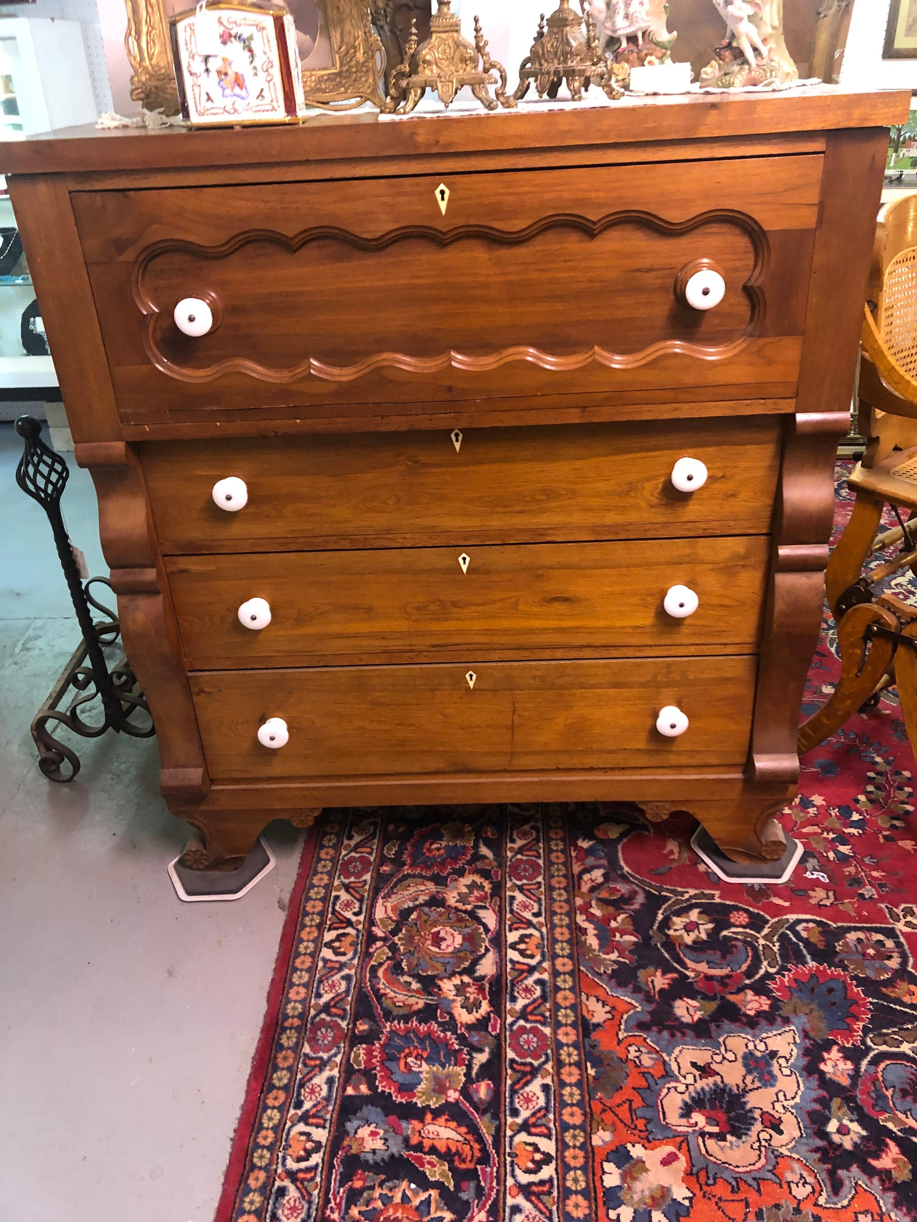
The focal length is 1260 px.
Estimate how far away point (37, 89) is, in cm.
308.6
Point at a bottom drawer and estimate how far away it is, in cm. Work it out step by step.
Pixel: (478, 719)
Edge pixels: (199, 723), (752, 704)
Span in pixels = sqrt((752 - 199)**2 + (723 - 704)**2) = 553 px
Real span ~ 83.6 cm
Depth = focal length * real span / span in pixels = 1260 * 83.6 / 553 = 190.5 cm
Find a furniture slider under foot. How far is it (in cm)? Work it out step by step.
Pixel: (219, 877)
Edge pixels: (172, 880), (275, 863)
Span in pixels = sqrt((275 - 172)**2 + (880 - 863)**2) = 104 px
Real span ~ 17.0 cm
Depth = focal length * real span / span in pixels = 1260 * 17.0 / 104 = 206.0 cm
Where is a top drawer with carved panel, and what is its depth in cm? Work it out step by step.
Pixel: (457, 288)
Edge pixels: (97, 307), (806, 270)
Span in pixels = sqrt((806 - 97)**2 + (307 - 270)**2) = 710 px
Real span ~ 91.1 cm
Depth = focal length * real span / span in pixels = 1260 * 91.1 / 710 = 161.7 cm
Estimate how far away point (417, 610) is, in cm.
183.9
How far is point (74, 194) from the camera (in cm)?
158.9
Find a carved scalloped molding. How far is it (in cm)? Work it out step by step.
Pixel: (455, 356)
Edge pixels: (147, 322), (763, 278)
Span in pixels = sqrt((763 - 147)**2 + (322 - 278)**2) = 618 px
Real span ~ 80.4 cm
Depth = focal length * real span / span in pixels = 1260 * 80.4 / 618 = 163.9 cm
